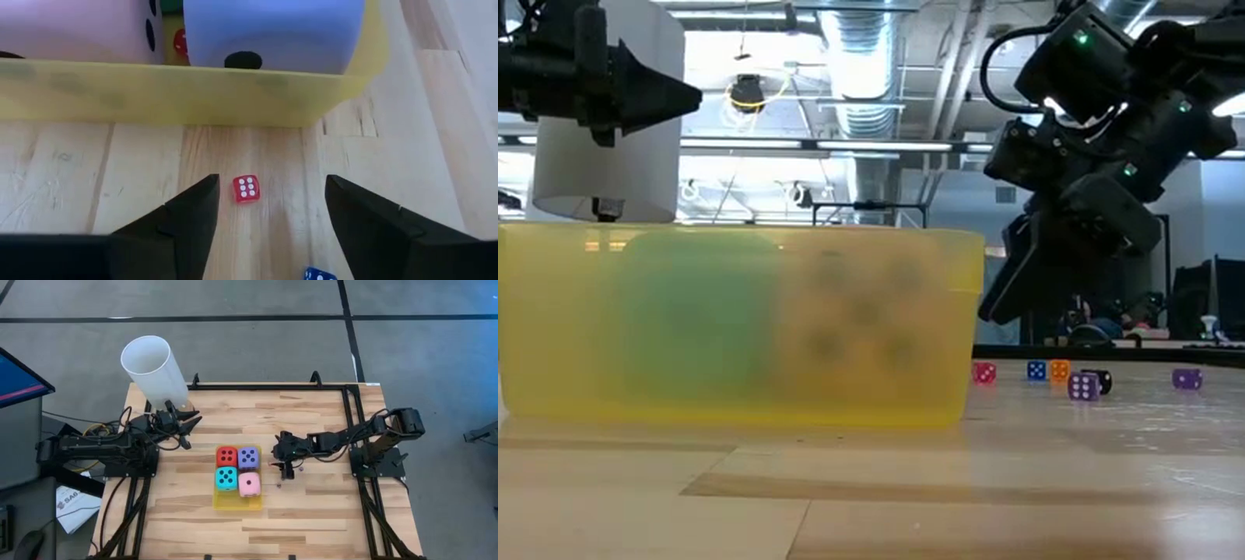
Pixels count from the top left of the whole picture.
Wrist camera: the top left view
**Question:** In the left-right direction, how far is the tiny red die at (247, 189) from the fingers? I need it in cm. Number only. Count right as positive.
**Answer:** -1.2

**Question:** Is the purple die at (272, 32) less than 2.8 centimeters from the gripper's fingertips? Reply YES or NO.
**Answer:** NO

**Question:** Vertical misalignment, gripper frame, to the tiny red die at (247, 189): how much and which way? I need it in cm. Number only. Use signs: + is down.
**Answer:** +1.8

